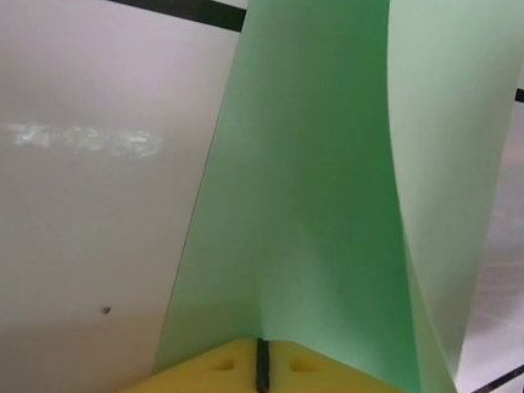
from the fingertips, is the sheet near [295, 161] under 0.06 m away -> yes
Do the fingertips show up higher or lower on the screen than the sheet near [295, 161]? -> lower
